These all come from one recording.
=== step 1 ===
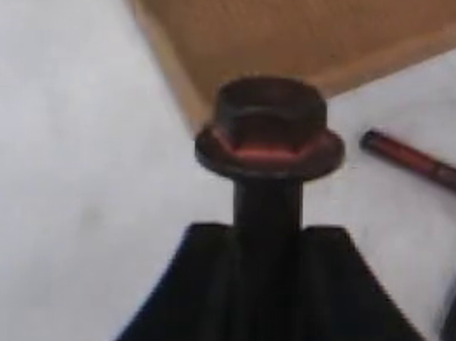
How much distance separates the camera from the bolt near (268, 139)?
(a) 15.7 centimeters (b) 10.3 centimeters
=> b
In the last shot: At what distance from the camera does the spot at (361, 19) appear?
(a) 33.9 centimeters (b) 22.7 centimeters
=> a
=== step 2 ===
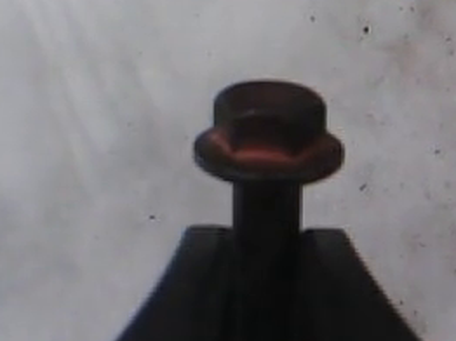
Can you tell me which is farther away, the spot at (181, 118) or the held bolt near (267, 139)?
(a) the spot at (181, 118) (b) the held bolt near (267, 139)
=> a
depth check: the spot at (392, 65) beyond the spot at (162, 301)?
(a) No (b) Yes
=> b
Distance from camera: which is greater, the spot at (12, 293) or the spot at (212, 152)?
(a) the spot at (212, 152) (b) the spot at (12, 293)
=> b
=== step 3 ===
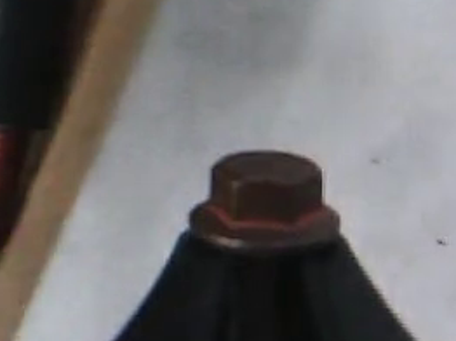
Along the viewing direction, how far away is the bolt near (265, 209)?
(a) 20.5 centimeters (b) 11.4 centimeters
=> b
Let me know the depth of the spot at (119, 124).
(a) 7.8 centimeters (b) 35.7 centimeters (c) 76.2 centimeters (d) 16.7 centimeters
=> d
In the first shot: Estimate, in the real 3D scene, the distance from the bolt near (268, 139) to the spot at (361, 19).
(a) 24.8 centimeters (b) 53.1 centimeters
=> a
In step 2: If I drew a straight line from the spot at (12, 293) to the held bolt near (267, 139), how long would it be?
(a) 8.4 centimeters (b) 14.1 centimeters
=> b
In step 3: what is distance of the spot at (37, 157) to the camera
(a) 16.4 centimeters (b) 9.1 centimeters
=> a
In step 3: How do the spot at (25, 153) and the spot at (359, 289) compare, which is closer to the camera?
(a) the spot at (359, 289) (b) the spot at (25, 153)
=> a
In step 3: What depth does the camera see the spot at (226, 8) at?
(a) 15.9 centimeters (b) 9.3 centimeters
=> a
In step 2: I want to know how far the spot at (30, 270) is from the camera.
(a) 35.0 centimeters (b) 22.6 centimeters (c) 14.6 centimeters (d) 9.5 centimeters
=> b
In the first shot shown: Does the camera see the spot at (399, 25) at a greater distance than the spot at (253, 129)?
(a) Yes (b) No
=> a
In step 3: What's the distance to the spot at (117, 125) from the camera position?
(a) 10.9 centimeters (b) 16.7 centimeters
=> b
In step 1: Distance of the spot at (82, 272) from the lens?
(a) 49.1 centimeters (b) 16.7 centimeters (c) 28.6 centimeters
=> c
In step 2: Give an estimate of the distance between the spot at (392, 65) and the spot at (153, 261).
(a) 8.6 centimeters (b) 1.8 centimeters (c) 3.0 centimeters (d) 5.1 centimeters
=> a
